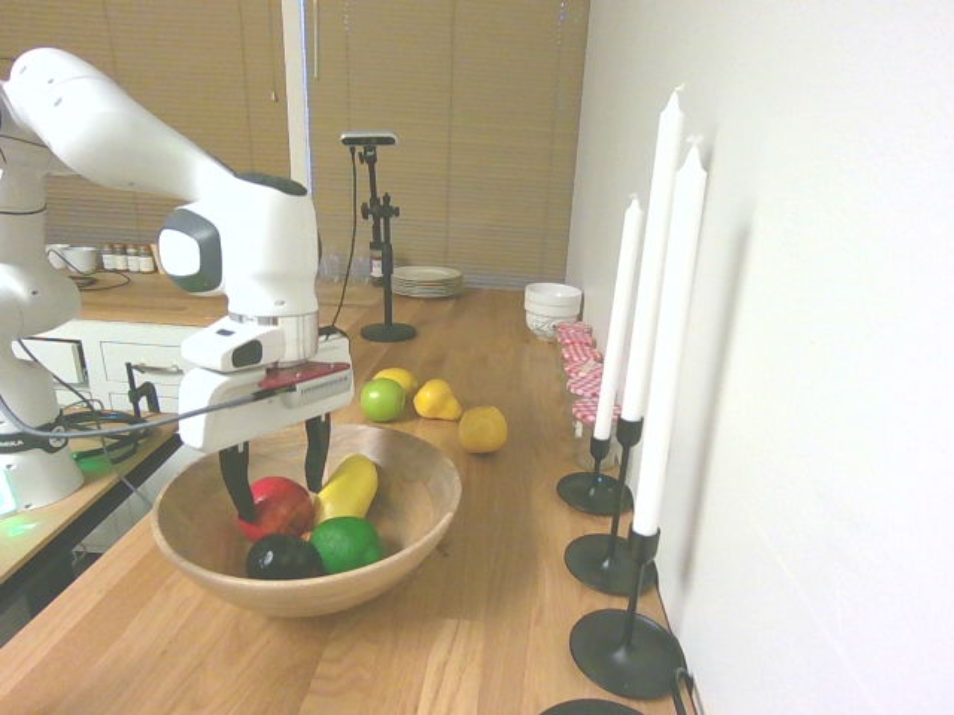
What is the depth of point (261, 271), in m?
0.541
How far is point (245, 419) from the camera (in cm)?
56.7
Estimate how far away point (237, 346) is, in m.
0.531
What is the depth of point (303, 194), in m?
0.557
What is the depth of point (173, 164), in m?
0.694
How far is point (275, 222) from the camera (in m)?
0.534
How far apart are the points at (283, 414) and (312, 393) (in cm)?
4.0
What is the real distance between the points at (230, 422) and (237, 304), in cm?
11.2
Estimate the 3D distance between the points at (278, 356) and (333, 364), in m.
0.099
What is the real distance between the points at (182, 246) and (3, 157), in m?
0.370
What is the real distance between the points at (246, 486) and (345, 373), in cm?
16.0
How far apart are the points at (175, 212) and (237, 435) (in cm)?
23.1
